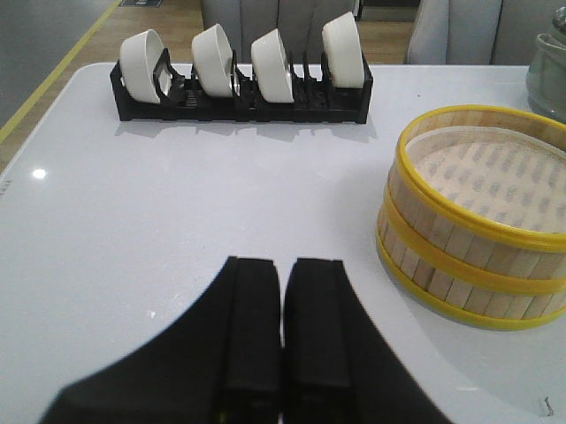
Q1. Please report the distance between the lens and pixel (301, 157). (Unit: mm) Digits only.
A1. 641

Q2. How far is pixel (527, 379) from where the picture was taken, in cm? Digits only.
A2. 38.8

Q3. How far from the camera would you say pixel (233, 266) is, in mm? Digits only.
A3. 109

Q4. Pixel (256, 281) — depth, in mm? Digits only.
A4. 102

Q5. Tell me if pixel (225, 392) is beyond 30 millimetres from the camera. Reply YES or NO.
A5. YES

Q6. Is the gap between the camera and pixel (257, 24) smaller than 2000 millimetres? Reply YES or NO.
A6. YES

